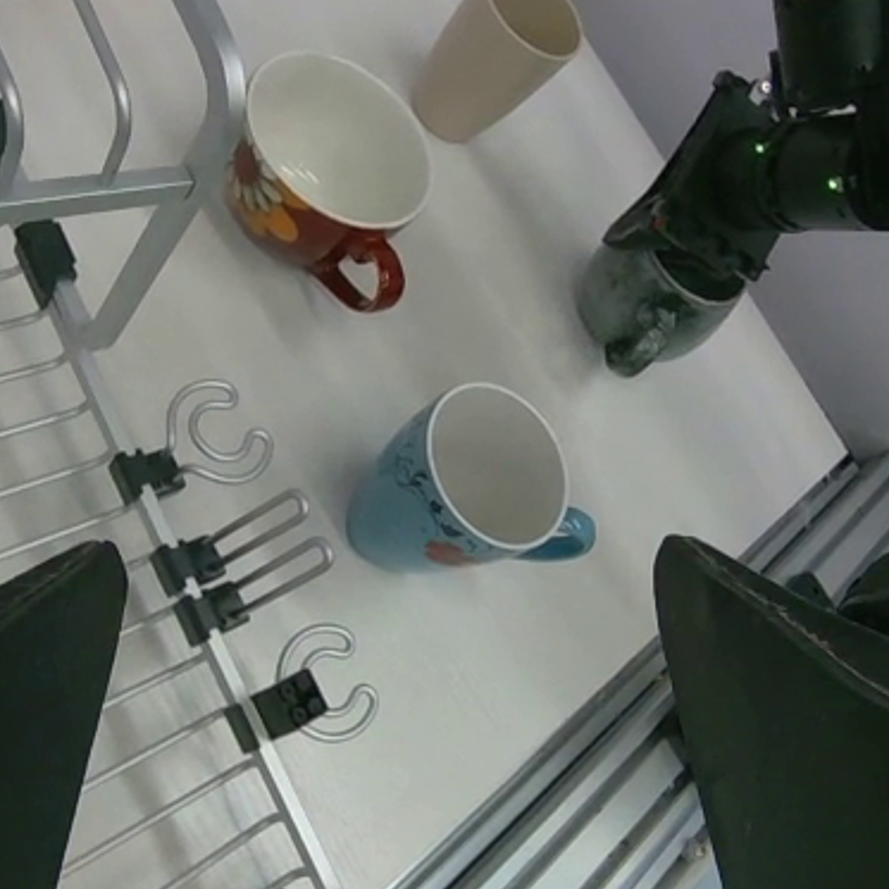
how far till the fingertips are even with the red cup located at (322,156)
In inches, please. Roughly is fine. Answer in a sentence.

The red cup located at (322,156) lies ahead of the gripper tips, along the gripper axis, by 16 in.

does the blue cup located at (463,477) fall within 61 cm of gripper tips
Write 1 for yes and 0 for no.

1

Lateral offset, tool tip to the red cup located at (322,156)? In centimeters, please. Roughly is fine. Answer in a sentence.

The horizontal offset in the image from the tool tip to the red cup located at (322,156) is 4 cm left.

